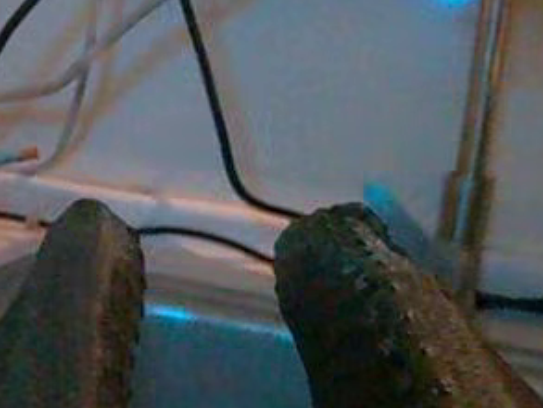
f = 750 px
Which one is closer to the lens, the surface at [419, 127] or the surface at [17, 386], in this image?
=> The surface at [17, 386].
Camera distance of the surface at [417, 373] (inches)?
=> 2.7 in.
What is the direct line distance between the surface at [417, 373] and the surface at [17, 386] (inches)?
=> 1.4 in.
